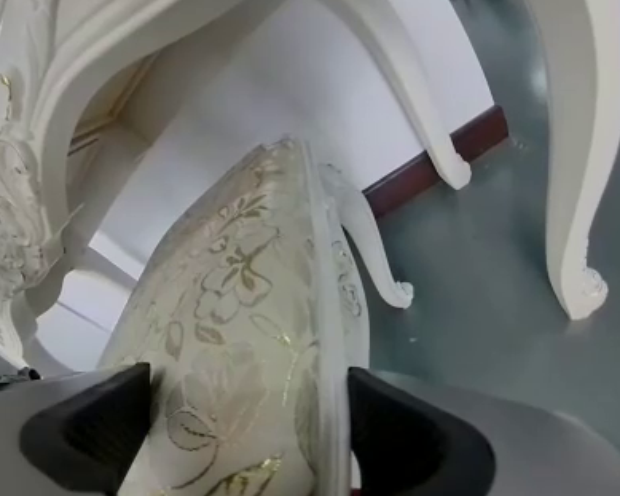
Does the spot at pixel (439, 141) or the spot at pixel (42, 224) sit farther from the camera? the spot at pixel (439, 141)
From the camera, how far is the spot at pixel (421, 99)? 43.2 cm
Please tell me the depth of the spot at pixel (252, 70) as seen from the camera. 41.1 cm
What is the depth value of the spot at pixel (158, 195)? 54.9 cm
